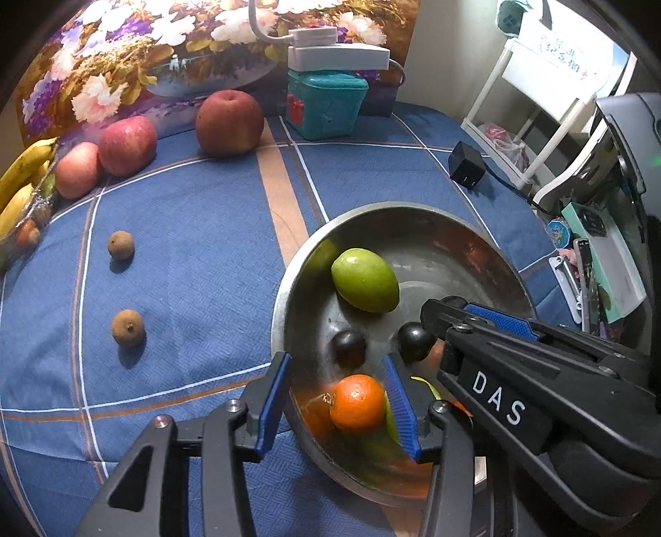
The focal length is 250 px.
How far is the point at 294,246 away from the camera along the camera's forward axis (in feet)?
0.659

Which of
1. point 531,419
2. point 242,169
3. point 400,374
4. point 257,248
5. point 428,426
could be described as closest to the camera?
point 531,419

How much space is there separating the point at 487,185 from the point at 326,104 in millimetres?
272

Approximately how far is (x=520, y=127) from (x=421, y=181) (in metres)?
0.675

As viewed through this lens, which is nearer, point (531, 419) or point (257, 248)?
point (531, 419)

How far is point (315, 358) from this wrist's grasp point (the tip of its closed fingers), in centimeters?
3.8

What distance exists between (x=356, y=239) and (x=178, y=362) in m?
0.160

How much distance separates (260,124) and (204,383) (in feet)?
0.831

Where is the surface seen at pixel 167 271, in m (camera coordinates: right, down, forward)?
(-0.132, -0.016, 0.169)

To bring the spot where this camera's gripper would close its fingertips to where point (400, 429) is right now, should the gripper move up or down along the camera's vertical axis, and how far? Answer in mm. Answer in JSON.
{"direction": "down", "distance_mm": 17}

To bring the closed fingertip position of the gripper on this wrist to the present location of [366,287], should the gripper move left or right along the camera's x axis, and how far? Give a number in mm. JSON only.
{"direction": "right", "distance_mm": 21}

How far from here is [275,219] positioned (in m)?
0.208

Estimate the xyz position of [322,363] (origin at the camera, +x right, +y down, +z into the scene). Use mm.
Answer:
(-8, 49, 166)

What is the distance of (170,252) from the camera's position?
0.577ft

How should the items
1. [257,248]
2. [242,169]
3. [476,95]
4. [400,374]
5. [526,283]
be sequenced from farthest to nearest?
[476,95] → [526,283] → [242,169] → [257,248] → [400,374]

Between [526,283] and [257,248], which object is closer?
[257,248]

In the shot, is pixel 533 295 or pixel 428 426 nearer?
pixel 428 426

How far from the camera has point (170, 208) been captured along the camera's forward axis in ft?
0.631

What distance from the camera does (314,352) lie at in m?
0.165

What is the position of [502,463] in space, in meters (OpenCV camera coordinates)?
(0.052, 0.054, 0.052)

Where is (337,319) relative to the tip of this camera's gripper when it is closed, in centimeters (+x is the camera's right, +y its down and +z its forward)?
(0.3, -1.4, 5.4)

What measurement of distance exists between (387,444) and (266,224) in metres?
0.195

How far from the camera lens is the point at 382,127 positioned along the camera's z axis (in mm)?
323

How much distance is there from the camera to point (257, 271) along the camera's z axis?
0.608 ft

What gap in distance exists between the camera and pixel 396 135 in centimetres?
32.0

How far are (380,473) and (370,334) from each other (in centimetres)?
10.0

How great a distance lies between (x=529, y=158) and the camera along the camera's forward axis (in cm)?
54.2
